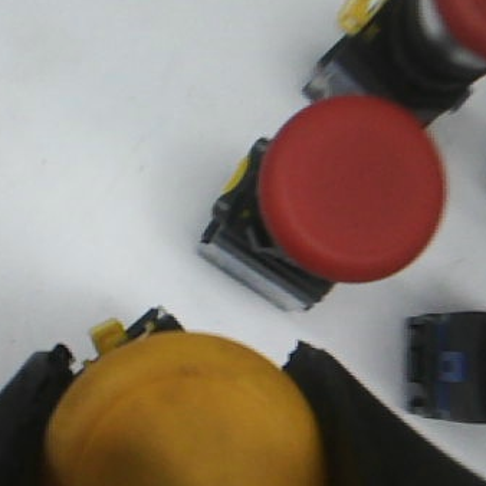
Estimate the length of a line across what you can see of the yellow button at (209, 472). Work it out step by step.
Physical size: about 3.8 cm
Edge pixels: (46, 472), (324, 472)
Size in the image = 324 - 46 = 278 px
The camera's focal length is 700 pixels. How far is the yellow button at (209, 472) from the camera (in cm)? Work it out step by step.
Depth = focal length * physical size / size in the image = 700 * 3.8 / 278 = 9.6 cm
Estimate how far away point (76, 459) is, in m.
0.094
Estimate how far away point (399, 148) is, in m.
0.142
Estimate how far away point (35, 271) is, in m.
0.206
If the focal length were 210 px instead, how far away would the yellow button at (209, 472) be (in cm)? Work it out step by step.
Depth = focal length * physical size / size in the image = 210 * 3.8 / 278 = 2.9 cm
